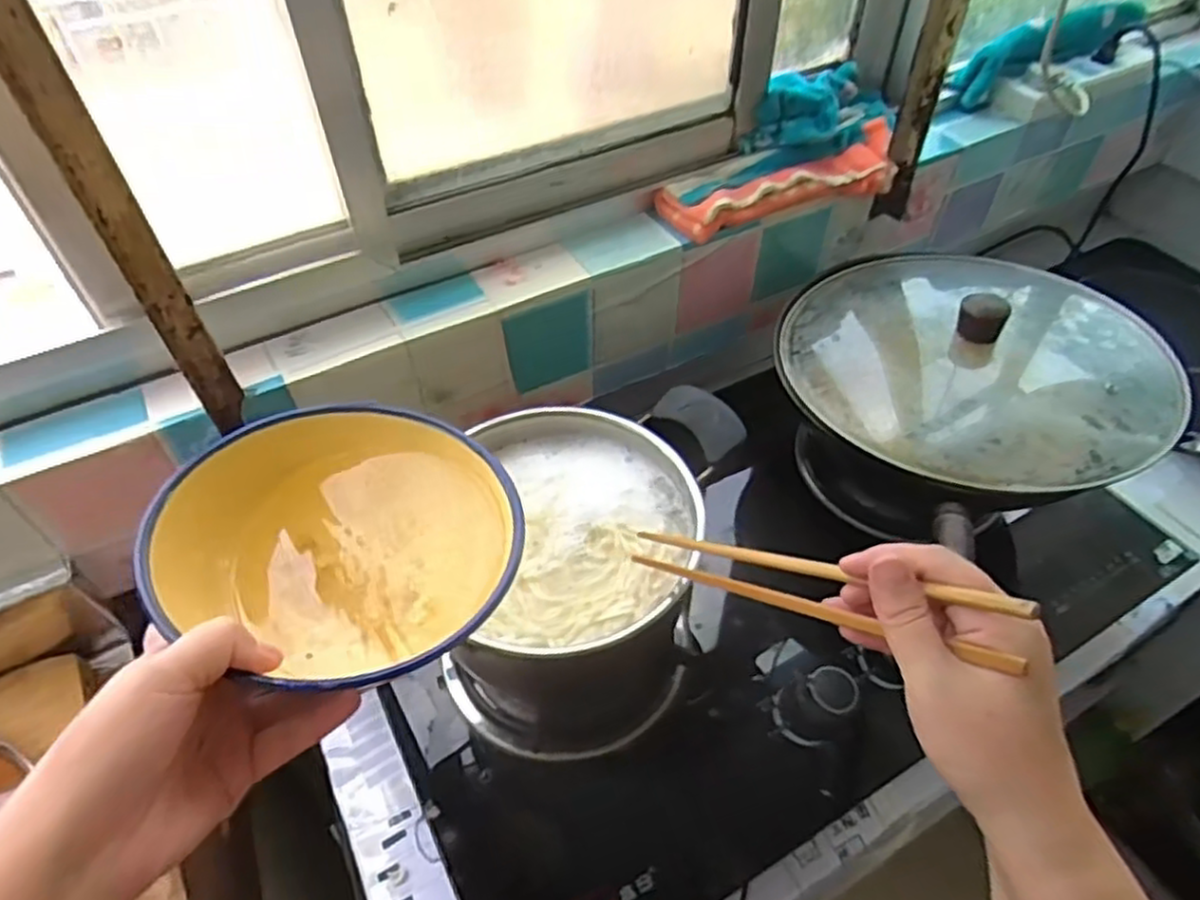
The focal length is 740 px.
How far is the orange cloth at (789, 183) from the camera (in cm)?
74.8
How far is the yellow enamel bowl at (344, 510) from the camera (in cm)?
38.9
